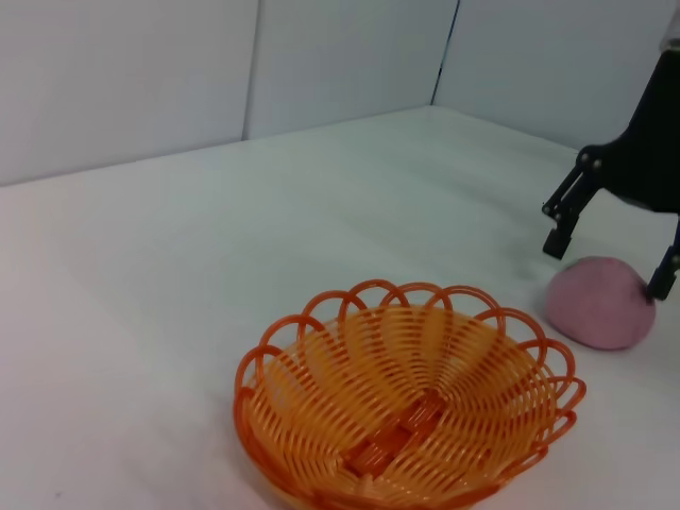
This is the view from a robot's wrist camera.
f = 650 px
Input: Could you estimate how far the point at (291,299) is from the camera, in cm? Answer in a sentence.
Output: The distance from the camera to the point at (291,299) is 38.0 cm.
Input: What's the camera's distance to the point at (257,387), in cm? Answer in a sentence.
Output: The estimated depth of the point at (257,387) from the camera is 26.5 cm.
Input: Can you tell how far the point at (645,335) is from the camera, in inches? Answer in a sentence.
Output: Relative to the camera, the point at (645,335) sits at a depth of 15.5 in.
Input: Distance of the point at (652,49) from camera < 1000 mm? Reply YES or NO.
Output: YES
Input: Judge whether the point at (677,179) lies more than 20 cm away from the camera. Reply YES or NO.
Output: YES
